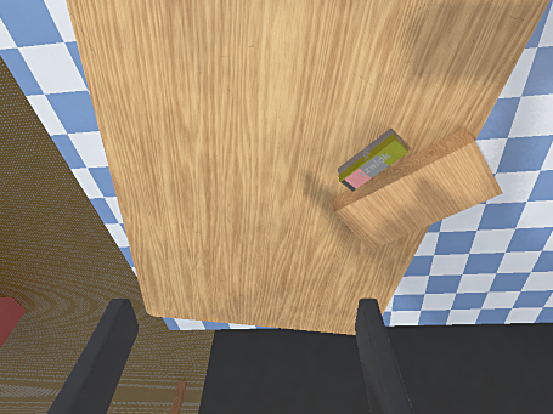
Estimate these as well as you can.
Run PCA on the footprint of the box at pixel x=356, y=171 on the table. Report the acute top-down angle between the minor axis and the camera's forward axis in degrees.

48

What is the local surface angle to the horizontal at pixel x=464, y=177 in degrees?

0

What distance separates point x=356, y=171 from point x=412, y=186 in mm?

49

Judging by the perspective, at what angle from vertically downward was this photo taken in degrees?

43

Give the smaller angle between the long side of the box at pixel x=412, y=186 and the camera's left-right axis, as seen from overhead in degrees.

39

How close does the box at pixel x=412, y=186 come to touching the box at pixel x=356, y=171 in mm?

10

